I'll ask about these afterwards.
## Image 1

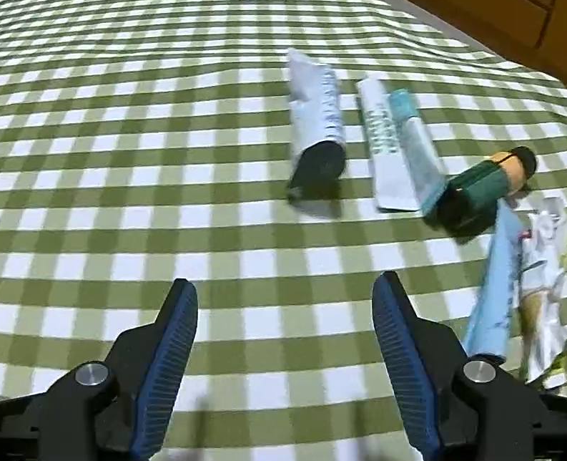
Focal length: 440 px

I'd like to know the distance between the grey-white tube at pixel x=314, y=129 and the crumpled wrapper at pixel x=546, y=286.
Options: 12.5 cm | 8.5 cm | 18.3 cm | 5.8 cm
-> 12.5 cm
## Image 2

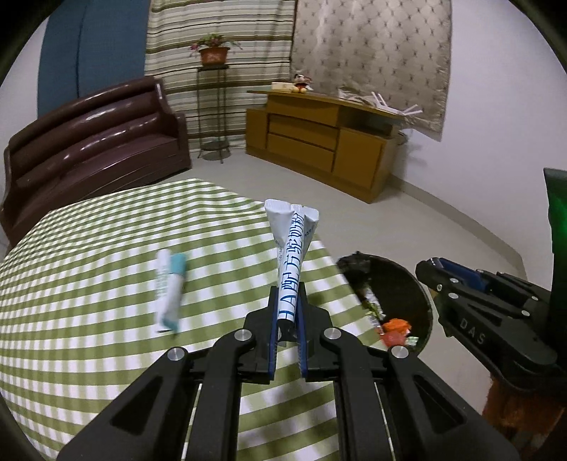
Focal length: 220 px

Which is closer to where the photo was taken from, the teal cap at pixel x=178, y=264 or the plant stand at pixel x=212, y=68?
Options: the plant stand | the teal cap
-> the teal cap
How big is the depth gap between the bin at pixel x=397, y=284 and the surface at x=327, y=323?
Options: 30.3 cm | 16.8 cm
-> 30.3 cm
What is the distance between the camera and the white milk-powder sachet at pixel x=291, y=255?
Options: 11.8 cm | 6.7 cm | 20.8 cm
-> 11.8 cm
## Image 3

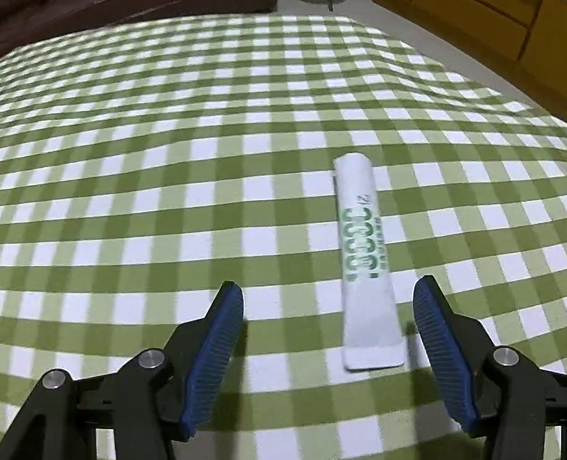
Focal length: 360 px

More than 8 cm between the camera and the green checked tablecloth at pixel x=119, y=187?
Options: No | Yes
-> Yes
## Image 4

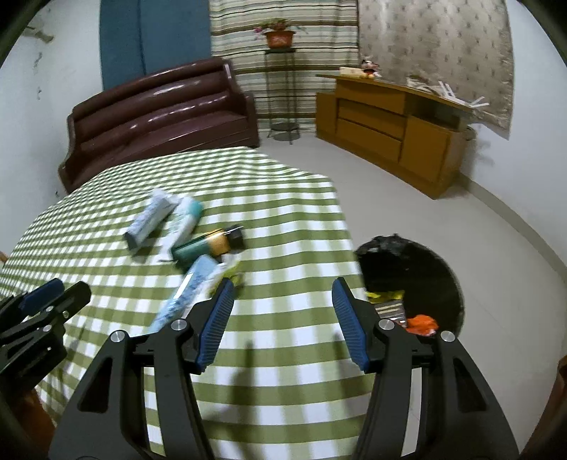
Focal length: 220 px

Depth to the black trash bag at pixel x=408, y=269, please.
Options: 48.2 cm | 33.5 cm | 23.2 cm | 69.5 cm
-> 33.5 cm
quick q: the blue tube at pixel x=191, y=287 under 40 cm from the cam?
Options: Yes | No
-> Yes
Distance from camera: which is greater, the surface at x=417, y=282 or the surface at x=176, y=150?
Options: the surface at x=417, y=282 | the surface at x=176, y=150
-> the surface at x=176, y=150
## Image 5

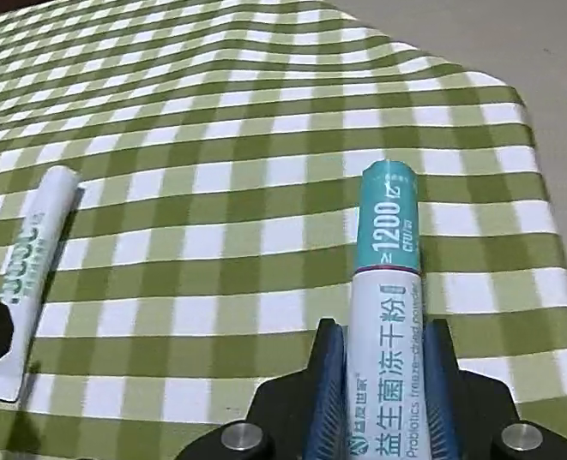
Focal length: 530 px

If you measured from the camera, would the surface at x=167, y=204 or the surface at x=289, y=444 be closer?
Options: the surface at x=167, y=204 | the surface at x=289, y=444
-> the surface at x=289, y=444
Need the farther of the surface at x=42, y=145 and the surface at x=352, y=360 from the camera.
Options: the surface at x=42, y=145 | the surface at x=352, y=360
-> the surface at x=42, y=145
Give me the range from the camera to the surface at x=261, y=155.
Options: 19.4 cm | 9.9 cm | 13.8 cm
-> 19.4 cm
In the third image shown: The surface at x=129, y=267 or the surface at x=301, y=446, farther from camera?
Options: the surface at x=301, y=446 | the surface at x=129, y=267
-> the surface at x=129, y=267
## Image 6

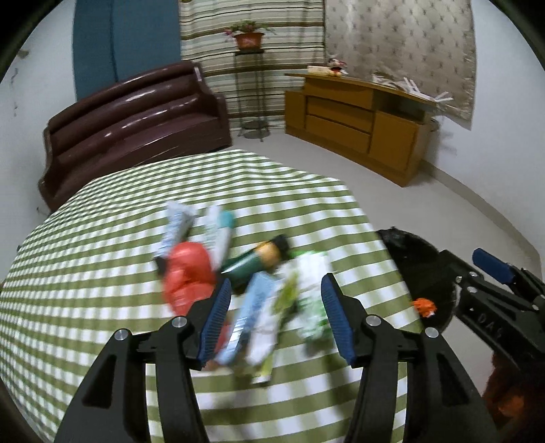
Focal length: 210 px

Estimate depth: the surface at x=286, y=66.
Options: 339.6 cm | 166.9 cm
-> 166.9 cm
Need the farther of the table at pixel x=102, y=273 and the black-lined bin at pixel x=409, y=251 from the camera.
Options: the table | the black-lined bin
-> the black-lined bin
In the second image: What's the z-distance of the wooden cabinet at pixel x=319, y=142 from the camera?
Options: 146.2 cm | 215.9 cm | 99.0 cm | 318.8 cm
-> 146.2 cm
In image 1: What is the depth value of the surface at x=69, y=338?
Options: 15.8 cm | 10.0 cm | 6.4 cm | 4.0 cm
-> 15.8 cm
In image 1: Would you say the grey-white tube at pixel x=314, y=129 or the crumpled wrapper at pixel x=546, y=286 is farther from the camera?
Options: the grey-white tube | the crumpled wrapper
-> the grey-white tube
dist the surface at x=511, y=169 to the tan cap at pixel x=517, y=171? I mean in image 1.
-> 0.4 cm.
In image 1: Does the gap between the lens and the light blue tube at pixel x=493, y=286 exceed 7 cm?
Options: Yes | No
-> Yes
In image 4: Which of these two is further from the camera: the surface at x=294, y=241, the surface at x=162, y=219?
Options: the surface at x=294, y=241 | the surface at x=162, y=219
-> the surface at x=162, y=219
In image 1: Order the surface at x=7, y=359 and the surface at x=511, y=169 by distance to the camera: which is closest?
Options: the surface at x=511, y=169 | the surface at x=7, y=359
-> the surface at x=7, y=359
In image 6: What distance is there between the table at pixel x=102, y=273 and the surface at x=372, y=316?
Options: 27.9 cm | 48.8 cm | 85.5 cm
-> 27.9 cm
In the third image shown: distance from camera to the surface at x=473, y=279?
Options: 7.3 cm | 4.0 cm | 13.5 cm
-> 13.5 cm
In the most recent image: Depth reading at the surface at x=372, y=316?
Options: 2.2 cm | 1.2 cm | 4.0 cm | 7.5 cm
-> 7.5 cm
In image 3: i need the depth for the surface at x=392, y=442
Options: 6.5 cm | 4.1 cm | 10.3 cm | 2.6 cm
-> 10.3 cm
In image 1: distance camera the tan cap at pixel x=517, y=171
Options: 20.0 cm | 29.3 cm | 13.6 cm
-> 20.0 cm
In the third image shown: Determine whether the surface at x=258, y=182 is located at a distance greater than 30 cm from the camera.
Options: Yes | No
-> No
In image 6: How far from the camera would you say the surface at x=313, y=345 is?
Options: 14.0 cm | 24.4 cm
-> 14.0 cm
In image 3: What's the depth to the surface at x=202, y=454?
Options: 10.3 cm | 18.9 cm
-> 10.3 cm
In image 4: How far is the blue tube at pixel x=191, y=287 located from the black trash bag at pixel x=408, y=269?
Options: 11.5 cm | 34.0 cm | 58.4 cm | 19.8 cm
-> 34.0 cm
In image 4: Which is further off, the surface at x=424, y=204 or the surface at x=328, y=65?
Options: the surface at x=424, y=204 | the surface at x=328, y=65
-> the surface at x=328, y=65
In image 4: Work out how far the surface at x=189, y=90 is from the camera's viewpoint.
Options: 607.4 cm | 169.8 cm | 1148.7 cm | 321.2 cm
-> 169.8 cm
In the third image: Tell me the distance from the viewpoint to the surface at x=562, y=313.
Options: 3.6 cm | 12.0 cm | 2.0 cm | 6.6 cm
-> 12.0 cm
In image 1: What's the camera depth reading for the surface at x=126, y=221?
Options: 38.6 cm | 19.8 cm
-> 19.8 cm
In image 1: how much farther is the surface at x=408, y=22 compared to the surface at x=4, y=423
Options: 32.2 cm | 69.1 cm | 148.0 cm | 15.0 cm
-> 32.2 cm
